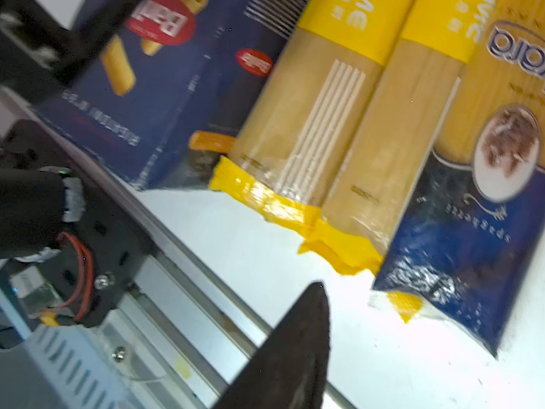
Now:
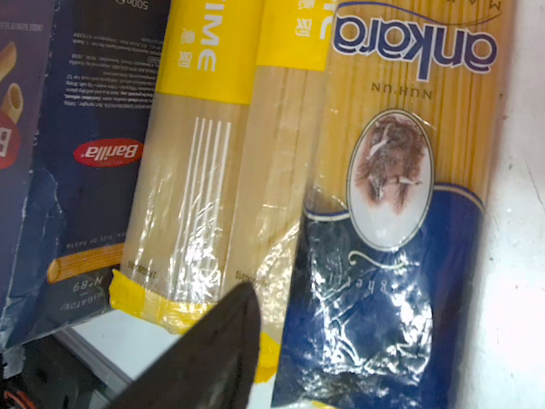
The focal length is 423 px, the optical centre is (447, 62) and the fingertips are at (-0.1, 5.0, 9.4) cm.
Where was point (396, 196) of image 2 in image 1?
[508, 166]
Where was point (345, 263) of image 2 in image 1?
[460, 200]
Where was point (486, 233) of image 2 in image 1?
out of view
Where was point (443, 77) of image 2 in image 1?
out of view
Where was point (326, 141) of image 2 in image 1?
[463, 111]
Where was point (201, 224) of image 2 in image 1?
[319, 142]
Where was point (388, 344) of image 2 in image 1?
[475, 267]
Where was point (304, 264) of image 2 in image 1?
[424, 193]
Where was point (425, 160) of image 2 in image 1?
[534, 147]
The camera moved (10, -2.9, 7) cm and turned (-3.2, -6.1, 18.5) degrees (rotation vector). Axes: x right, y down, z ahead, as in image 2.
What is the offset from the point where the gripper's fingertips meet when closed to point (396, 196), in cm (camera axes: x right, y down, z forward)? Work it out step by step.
Same point in image 1: (508, 166)
Lens distortion: small
Corrected for the turn = (508, 166) rotated by (3.2, 6.1, -18.5) degrees = (580, 112)
Parallax in x = 580 − 396 = 184 px
Pixels from centre = 580 − 447 = 133 px
Depth = (focal length × move right − pixels from centre × move ahead) / parallax = (423 × 10 − 133 × 7) / 184 = (4230 − 931) / 184 = 3299 / 184 = 17.9 cm
Right of the camera ≈ -2.1 cm
Down from the camera ≈ 5.3 cm
From the fingertips = (right, down, depth) − fingertips = (-2.1, 5.3, 17.9) − (-0.1, 5.0, 9.4) = (-2.0, 0.3, 8.5) cm
Would closing now pinch that exact spot? no
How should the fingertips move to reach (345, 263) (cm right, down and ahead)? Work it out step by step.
Same point in image 1: (460, 200)
Lens distortion: small
Corrected for the turn = (460, 200) rotated by (3.2, 6.1, -18.5) degrees = (544, 158)
Parallax in x = 544 − 345 = 199 px
Pixels from centre = 544 − 447 = 97 px
Depth = (focal length × move right − pixels from centre × move ahead) / parallax = (423 × 10 − 97 × 7) / 199 = (4230 − 679) / 199 = 3551 / 199 = 17.8 cm
Right of the camera ≈ -4.3 cm
Down from the camera ≈ 7.9 cm
From the fingertips = (right, down, depth) − fingertips = (-4.3, 7.9, 17.8) − (-0.1, 5.0, 9.4) = (-4.2, 2.9, 8.4) cm
Would closing now pinch that exact spot? no
